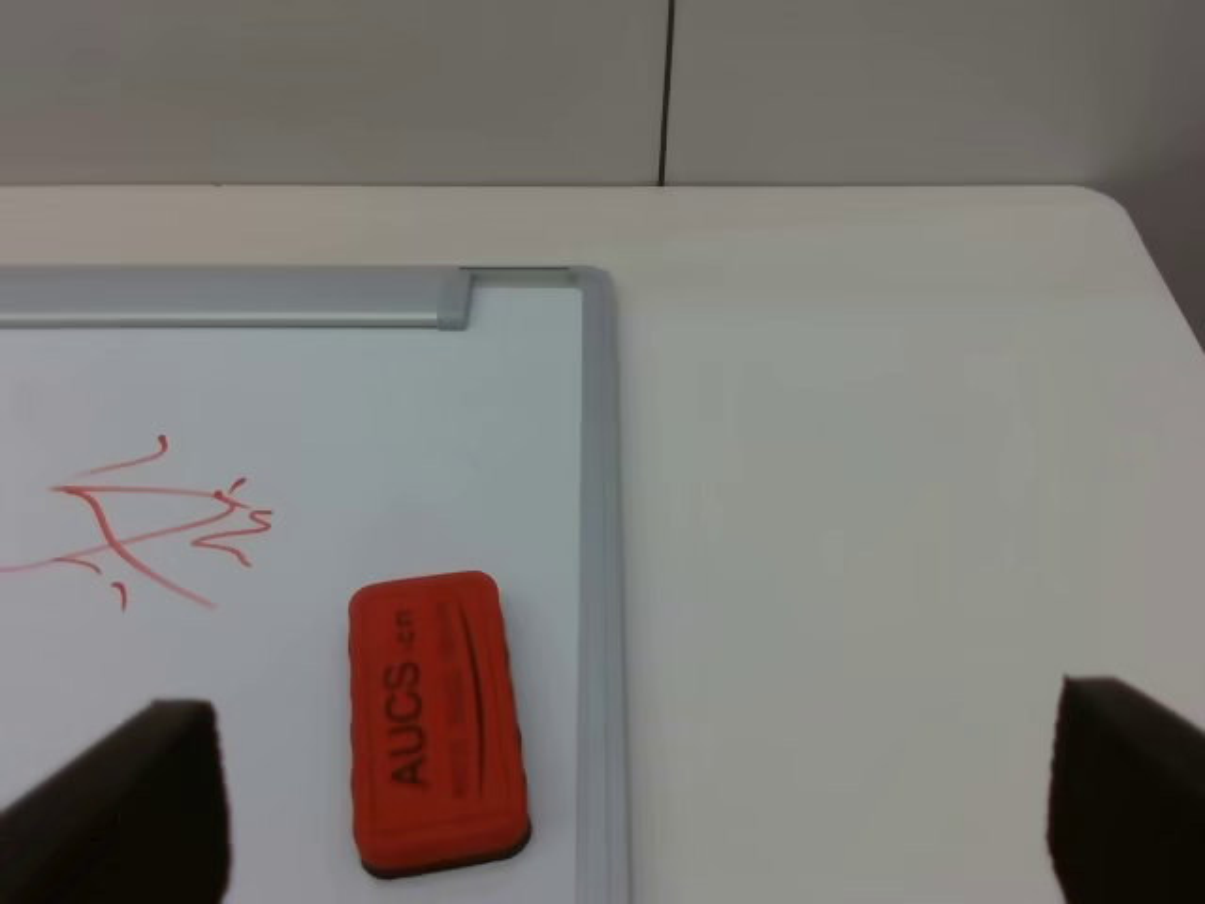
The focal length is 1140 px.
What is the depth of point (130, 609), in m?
0.438
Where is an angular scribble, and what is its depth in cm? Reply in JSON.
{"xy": [153, 530], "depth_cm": 46.4}
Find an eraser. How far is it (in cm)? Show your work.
Pixel: (430, 720)
Opposite edges: (351, 734), (517, 714)
Size in pixels = sqrt((517 - 351)^2 + (734 - 714)^2) = 167 px
Actual size ≈ 5.4 cm
Depth = focal length * actual size / size in pixels = 1140 * 5.4 / 167 = 36.9 cm
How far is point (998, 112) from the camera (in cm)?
61.9
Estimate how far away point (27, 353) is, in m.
0.529
